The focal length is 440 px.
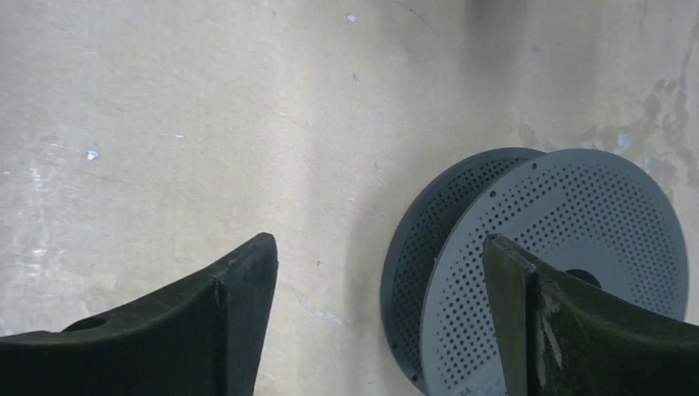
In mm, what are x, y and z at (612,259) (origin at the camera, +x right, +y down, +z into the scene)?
(163, 38, 261)

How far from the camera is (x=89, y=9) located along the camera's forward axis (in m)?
0.238

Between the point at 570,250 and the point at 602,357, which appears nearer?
the point at 602,357

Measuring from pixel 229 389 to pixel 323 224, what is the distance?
0.179 metres

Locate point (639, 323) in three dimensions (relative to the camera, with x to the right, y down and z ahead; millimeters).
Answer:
(49, 21, 71)

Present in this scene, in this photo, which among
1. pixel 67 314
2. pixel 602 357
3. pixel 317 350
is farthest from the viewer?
pixel 317 350

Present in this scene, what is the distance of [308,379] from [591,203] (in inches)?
8.20

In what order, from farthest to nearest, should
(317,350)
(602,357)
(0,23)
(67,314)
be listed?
1. (317,350)
2. (67,314)
3. (0,23)
4. (602,357)

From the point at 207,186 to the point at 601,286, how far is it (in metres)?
0.244

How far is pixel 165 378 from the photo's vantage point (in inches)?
3.05

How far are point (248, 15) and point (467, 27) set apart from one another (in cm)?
14.2

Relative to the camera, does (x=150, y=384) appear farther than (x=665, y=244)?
No

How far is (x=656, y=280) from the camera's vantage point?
272 mm

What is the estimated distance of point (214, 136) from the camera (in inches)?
10.24

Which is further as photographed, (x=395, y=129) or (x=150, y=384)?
(x=395, y=129)

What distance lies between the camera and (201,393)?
91 millimetres

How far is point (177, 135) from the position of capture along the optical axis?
0.837 feet

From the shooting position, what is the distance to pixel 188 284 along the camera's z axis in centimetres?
10.3

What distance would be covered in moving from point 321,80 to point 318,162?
0.165ft

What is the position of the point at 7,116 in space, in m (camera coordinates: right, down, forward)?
(-0.171, -0.041, 0.235)

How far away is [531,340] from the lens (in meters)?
0.102

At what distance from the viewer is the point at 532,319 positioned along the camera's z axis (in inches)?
4.00

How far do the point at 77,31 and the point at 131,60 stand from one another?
0.091 feet
